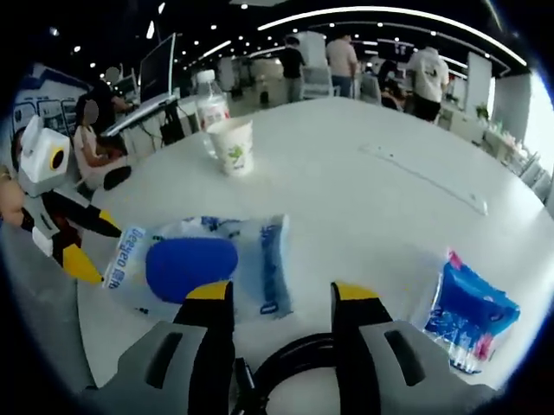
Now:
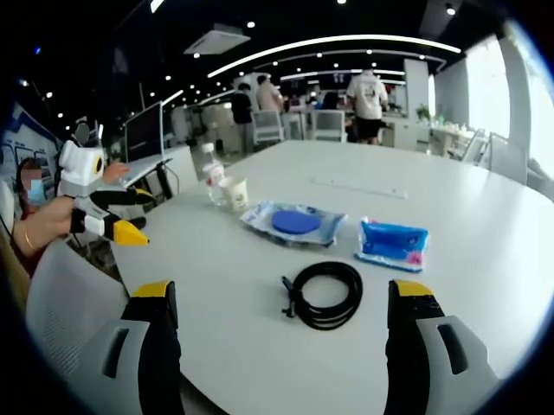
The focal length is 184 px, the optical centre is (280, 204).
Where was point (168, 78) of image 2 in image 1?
[213, 27]
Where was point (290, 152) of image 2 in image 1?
[336, 109]
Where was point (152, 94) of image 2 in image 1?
[196, 43]
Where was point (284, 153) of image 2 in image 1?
[329, 108]
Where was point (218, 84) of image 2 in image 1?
[269, 38]
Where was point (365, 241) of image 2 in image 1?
[438, 302]
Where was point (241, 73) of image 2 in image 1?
[294, 30]
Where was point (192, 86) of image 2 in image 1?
[241, 38]
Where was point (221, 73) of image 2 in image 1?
[272, 27]
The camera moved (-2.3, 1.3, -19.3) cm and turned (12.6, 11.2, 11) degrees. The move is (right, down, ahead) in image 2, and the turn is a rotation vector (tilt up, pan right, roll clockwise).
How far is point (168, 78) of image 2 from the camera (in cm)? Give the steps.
Match in image 1: (213, 27)
Lens distortion: too large to triangulate
Depth by eye: about 338.0 cm
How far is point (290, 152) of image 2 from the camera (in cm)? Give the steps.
Match in image 1: (336, 109)
Lens distortion: too large to triangulate
Depth by eye: about 92.6 cm
